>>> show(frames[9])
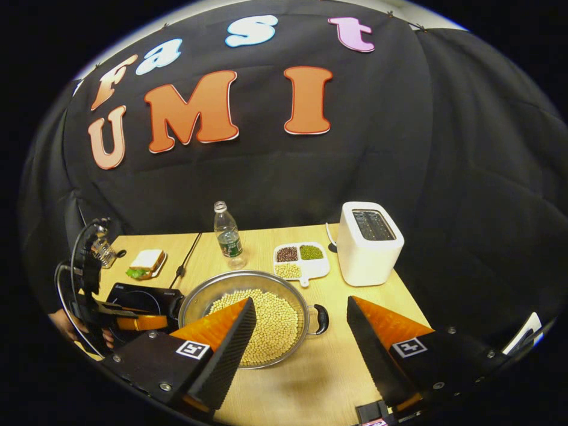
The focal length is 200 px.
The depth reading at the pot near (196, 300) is 0.348 m.
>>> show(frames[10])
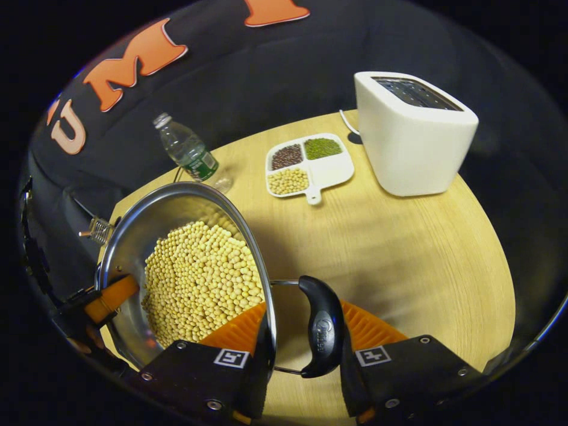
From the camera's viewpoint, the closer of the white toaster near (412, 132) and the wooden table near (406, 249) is the white toaster.
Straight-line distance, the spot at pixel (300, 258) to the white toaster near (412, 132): 0.227 m.
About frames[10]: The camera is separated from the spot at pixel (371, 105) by 0.200 m.
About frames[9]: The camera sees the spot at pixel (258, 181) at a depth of 0.712 m.
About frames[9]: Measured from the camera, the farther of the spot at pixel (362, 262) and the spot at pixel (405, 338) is the spot at pixel (362, 262).
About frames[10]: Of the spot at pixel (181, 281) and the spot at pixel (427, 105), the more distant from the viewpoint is the spot at pixel (181, 281).
